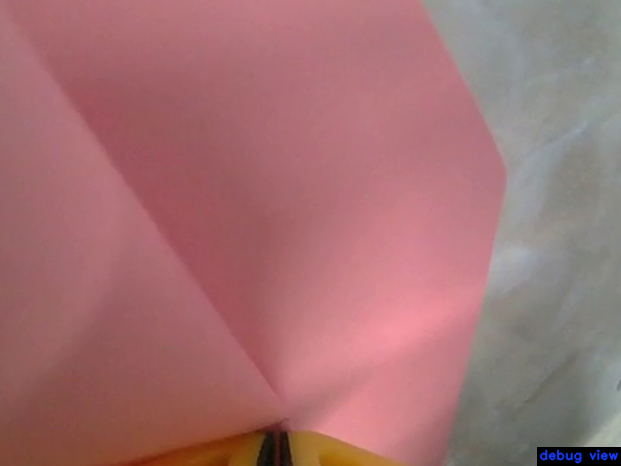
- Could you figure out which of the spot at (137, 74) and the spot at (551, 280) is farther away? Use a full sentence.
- Measured from the camera, the farther of the spot at (137, 74) and the spot at (551, 280) is the spot at (551, 280).
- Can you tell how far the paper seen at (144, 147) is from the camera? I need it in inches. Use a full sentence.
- Measured from the camera, the paper seen at (144, 147) is 2.5 inches away.
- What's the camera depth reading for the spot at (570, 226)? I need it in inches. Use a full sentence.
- In camera coordinates, the spot at (570, 226) has a depth of 5.0 inches.
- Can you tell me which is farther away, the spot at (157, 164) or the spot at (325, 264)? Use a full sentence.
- Of the spot at (157, 164) and the spot at (325, 264), the more remote from the camera is the spot at (325, 264).
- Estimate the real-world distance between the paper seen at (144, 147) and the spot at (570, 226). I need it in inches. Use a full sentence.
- The paper seen at (144, 147) and the spot at (570, 226) are 3.8 inches apart.
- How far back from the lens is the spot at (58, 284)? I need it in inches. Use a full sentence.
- The spot at (58, 284) sits 2.4 inches from the camera.
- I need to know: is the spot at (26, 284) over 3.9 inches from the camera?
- No.
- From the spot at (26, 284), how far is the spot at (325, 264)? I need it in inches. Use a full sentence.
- The direct distance between the spot at (26, 284) and the spot at (325, 264) works out to 1.6 inches.
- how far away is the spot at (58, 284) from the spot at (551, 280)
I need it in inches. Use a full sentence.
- The vector from the spot at (551, 280) to the spot at (58, 284) has a length of 4.1 inches.
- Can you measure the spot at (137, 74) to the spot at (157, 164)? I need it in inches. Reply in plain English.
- Straight-line distance, the spot at (137, 74) to the spot at (157, 164): 0.4 inches.
